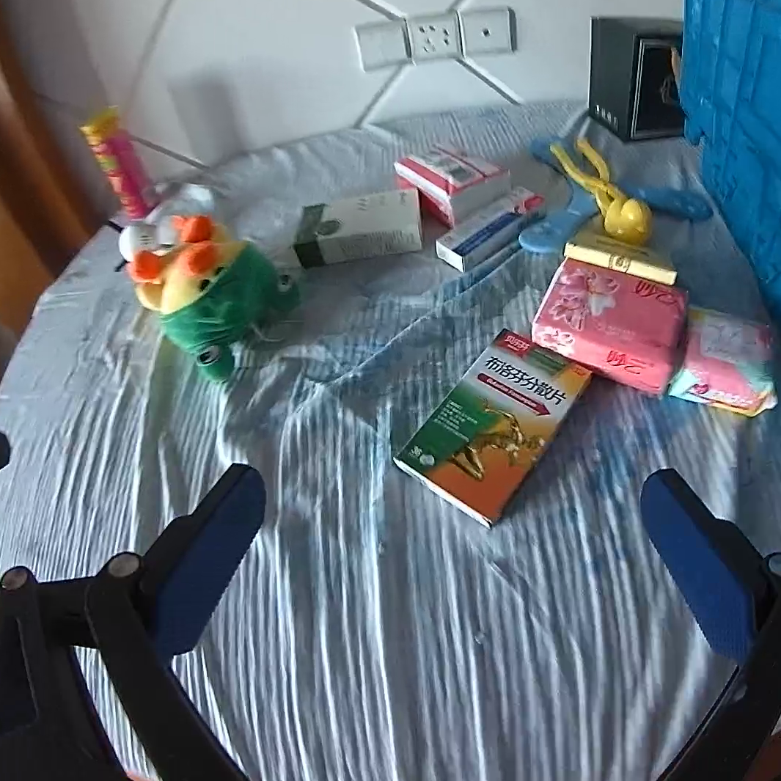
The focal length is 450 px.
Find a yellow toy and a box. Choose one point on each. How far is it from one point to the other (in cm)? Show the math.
Yellow toy: pixel (626, 215), depth ≈ 43.2 cm
Box: pixel (484, 438), depth ≈ 31.7 cm
Offset in the image plane ≈ 25.4 cm
Depth offset = 43.2 - 31.7 = 11.5 cm
Straight-line distance = √(offset in the image plane² + depth offset²) = √(25.4² + 11.5²) = 27.9 cm
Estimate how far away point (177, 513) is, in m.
0.31
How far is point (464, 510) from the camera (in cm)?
29.5
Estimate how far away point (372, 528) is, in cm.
30.1
